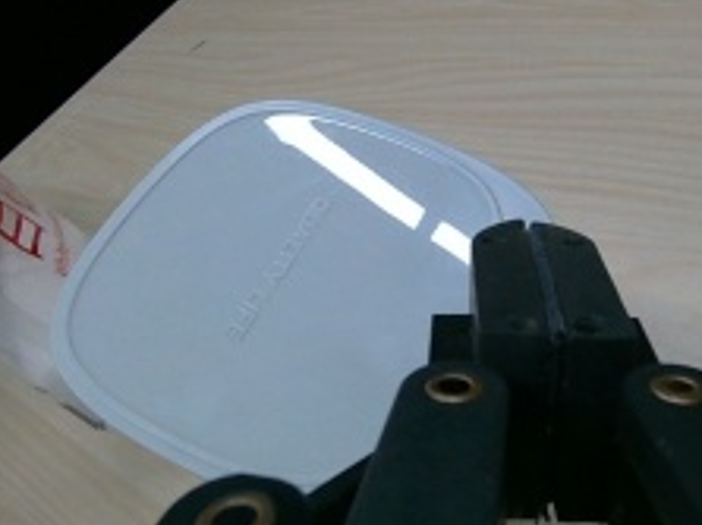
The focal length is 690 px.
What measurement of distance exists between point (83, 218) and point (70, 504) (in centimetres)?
21.0

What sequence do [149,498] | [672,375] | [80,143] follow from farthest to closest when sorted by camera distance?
[80,143]
[149,498]
[672,375]

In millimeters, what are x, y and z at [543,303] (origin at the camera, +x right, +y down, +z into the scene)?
(24, 5, 85)

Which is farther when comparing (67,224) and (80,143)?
(80,143)

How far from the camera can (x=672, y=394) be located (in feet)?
0.222

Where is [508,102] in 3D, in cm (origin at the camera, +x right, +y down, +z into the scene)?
(8.0, -8.1, 33.6)

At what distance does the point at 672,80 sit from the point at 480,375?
10.63 inches

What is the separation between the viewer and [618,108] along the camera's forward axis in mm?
295

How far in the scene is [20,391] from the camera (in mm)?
379

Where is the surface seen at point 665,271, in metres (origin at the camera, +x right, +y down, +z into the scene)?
(0.113, 0.004, 0.232)

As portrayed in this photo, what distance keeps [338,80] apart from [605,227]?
225 mm

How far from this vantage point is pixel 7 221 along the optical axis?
0.793 ft

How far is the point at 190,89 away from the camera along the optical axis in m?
0.521

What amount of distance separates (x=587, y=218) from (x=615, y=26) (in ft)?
0.432

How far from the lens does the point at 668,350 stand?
21.4 centimetres

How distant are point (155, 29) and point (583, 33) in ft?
1.395

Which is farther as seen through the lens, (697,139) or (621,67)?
(621,67)

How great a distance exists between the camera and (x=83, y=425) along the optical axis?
0.337 metres

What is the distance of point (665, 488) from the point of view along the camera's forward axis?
58mm

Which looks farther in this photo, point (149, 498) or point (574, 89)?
point (574, 89)

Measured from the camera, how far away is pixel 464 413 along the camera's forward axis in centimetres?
6.7

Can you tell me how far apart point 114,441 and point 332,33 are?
0.294m

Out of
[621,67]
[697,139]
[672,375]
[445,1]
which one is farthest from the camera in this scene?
[445,1]
